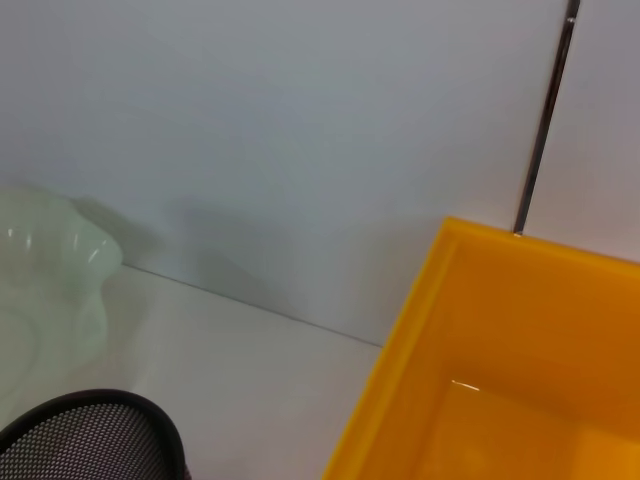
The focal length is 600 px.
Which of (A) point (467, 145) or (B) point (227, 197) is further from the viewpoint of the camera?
(B) point (227, 197)

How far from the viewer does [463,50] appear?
0.24 m

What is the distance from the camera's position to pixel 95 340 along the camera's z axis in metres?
0.39

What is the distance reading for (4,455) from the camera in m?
0.24

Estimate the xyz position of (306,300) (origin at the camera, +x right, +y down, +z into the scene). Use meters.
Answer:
(-0.013, 0.038, 0.385)

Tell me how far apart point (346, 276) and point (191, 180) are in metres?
0.11

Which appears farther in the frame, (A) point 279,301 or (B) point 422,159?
(A) point 279,301

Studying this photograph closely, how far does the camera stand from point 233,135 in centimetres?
31.7

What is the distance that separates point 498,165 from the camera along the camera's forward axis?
266mm

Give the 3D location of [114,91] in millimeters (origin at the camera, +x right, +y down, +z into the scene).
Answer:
(-115, -82, 331)

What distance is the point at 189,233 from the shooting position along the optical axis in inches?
15.32

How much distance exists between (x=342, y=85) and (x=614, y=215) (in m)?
0.13

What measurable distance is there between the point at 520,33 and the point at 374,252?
0.14 meters

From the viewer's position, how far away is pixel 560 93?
0.24m

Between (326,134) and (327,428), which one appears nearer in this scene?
(326,134)

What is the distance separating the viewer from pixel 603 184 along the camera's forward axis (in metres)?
0.26

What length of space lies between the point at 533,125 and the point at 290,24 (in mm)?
110

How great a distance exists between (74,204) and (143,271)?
0.07 metres

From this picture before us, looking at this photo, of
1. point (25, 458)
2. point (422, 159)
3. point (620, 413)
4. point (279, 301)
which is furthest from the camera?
point (279, 301)

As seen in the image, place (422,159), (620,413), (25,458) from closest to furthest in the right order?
(25,458) < (422,159) < (620,413)

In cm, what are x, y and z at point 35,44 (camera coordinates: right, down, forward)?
(-15.9, -10.7, 33.3)

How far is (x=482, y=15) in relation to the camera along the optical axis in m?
0.23

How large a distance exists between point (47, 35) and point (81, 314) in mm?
171
